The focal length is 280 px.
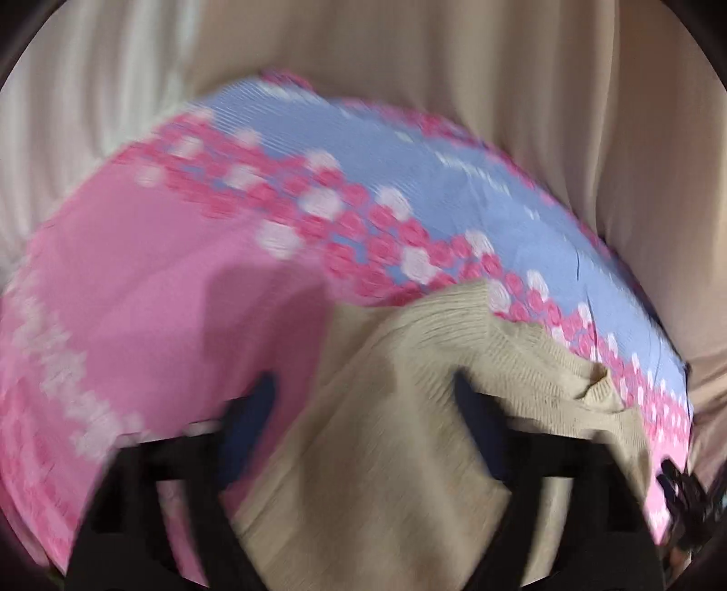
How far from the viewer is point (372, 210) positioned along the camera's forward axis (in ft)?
0.828

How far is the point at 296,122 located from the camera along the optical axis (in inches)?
11.29

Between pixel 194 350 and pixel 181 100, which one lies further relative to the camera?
pixel 181 100

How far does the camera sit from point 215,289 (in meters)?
0.185

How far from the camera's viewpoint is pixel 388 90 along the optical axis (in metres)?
0.335

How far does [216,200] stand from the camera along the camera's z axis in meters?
0.216

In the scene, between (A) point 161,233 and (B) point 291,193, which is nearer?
(A) point 161,233

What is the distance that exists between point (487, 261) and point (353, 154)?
18.4 centimetres

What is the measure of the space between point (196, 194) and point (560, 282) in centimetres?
41.6

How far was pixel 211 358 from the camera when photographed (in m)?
0.165

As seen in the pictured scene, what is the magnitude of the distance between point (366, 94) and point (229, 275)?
1.123 feet

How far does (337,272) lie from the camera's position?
21.6cm

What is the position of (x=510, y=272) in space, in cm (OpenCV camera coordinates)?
(15.7, -2.3, 26.7)

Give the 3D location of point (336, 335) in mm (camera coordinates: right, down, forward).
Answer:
(-17, 26, 177)

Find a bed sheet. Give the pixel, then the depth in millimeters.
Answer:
(136, 296), 164 millimeters

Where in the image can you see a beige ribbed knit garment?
(409, 455)

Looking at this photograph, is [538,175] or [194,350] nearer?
[194,350]

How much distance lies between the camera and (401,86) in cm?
32.5

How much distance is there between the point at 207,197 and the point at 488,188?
12.92 inches
